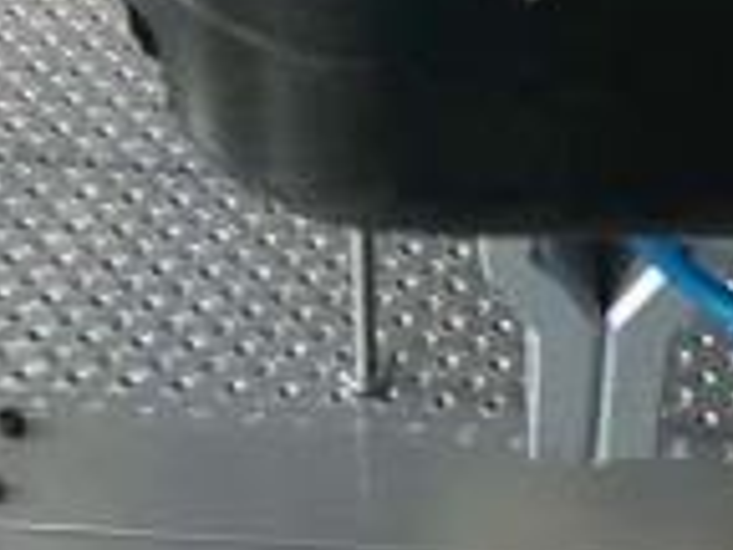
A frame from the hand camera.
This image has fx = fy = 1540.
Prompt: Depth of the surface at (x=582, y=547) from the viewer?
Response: About 21.2 in.

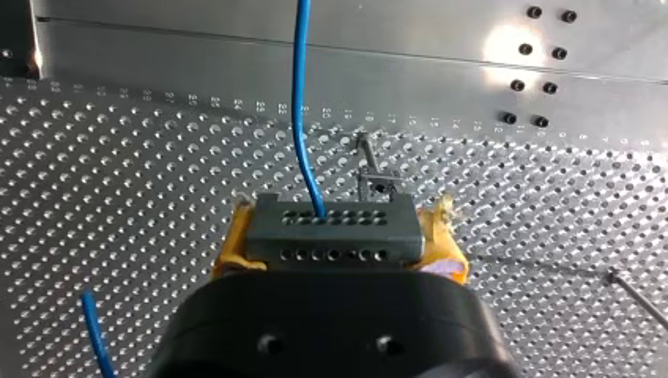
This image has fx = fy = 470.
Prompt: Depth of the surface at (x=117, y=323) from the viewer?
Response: About 21.7 in.

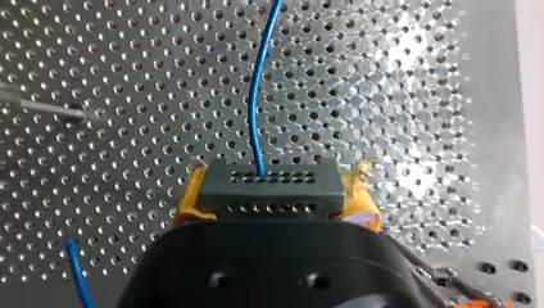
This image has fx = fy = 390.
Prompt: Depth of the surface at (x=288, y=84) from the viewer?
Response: About 14.6 in.

